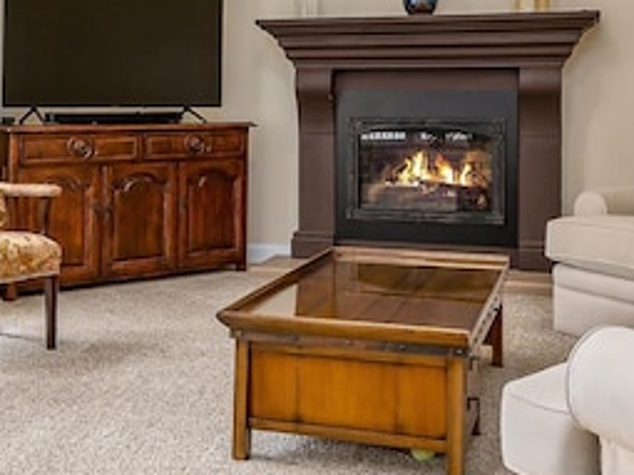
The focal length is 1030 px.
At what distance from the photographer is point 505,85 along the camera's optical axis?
5765 mm

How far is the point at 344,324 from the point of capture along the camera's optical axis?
276 cm

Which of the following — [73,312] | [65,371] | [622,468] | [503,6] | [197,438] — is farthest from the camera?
[503,6]

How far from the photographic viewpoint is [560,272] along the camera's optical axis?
4.59 metres

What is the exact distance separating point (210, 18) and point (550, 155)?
2074mm

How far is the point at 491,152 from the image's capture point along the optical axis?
5.90m

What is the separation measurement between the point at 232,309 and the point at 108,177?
2662mm

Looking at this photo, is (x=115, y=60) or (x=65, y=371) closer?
(x=65, y=371)

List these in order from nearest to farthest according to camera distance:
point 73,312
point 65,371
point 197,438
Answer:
point 197,438, point 65,371, point 73,312

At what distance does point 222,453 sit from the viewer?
295cm

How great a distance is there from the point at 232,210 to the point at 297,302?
2.97 meters

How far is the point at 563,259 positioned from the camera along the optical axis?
4.53 meters

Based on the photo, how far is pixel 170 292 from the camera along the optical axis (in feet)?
17.6

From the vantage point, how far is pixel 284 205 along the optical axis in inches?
249

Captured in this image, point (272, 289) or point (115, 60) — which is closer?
point (272, 289)

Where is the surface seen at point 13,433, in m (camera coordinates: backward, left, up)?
(-3.06, 0.91, -0.59)

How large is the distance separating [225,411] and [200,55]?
3.11 meters

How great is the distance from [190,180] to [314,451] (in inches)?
117

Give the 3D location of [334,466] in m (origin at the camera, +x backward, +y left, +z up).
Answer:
(-2.89, -0.04, -0.62)

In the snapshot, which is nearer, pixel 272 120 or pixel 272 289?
pixel 272 289

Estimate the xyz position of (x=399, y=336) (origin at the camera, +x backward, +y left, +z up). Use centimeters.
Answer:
(-273, -21, -25)

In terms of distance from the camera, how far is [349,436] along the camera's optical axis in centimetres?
281

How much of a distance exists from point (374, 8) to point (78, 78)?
5.88 feet
